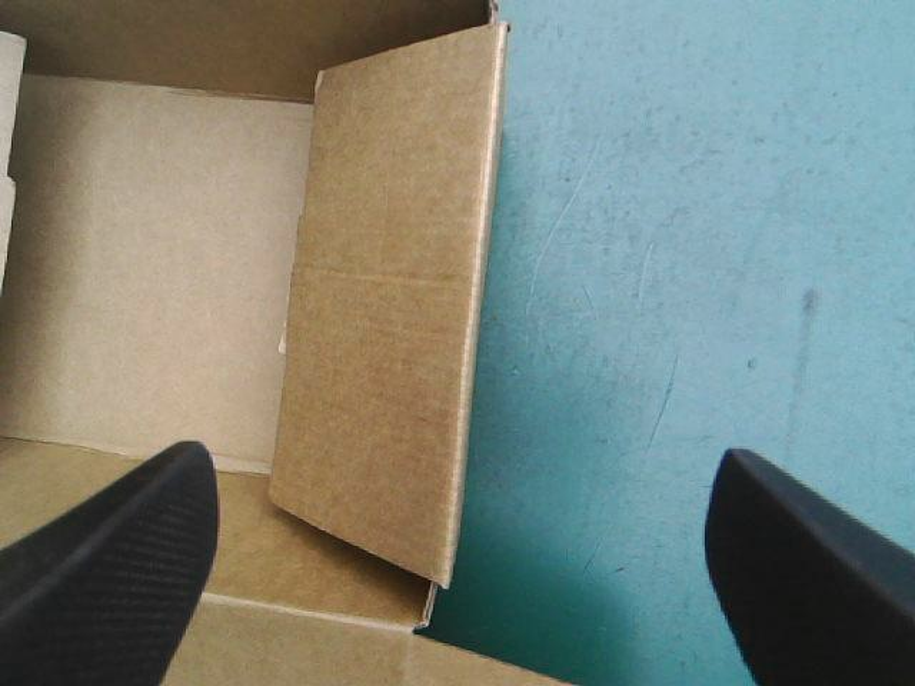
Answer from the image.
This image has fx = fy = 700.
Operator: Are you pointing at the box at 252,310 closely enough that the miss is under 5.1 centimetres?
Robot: no
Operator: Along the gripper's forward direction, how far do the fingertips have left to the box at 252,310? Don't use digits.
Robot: twenty-one centimetres
